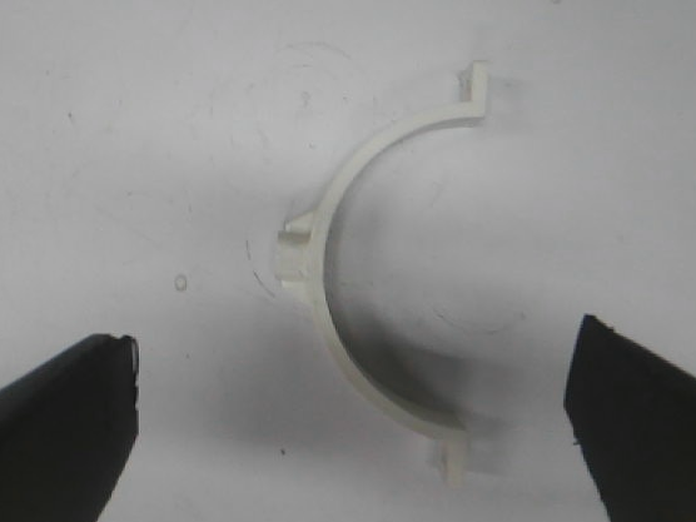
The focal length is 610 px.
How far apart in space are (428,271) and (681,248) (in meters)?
0.10

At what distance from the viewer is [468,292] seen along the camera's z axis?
0.789ft

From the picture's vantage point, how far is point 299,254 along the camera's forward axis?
0.774ft

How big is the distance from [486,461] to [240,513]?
0.10 m

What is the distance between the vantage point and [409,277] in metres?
0.24

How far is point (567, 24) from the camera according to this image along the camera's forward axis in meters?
0.24

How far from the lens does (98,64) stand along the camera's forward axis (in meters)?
0.23

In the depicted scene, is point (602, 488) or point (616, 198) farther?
point (616, 198)

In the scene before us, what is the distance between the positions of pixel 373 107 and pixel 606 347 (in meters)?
0.16

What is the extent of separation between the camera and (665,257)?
0.24m

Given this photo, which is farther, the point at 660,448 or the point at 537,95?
the point at 537,95

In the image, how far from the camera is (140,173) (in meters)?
0.23

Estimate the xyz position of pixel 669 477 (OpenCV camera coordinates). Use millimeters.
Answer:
(41, 28, 80)

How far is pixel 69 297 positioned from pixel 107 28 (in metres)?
0.10

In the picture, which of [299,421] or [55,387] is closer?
[55,387]

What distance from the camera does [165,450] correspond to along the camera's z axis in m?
0.24

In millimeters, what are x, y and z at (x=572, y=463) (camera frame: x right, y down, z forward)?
(88, 79, 244)

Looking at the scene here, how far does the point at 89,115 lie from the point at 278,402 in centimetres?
13.0

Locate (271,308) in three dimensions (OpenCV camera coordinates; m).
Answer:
(-0.030, 0.018, 0.237)

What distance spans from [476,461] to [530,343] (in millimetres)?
50

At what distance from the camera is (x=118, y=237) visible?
0.765 feet
